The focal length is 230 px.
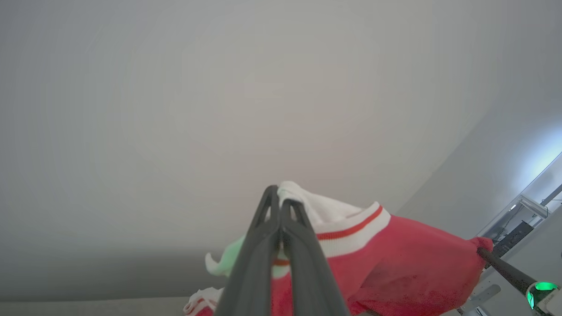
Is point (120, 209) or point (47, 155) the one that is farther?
point (120, 209)

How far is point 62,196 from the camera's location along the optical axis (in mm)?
277

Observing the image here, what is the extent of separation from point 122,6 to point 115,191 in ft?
0.723

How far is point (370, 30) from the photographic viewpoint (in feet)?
0.999

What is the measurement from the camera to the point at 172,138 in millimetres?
291

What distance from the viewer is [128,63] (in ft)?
0.780

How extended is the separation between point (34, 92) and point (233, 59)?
0.686ft

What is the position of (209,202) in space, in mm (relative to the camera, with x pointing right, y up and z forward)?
(-113, -69, 355)

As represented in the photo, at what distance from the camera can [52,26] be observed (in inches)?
7.94

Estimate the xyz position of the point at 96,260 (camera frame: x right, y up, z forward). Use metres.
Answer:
(-0.280, -0.156, 0.336)

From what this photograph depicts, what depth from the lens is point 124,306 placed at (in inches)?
11.68

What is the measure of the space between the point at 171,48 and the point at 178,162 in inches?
5.68

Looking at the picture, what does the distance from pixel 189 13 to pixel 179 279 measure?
424mm

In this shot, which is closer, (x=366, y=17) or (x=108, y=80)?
(x=108, y=80)

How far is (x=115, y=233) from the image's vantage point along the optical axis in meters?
0.325

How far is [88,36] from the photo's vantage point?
0.706 feet

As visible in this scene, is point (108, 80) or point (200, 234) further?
point (200, 234)

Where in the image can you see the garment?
(404, 267)
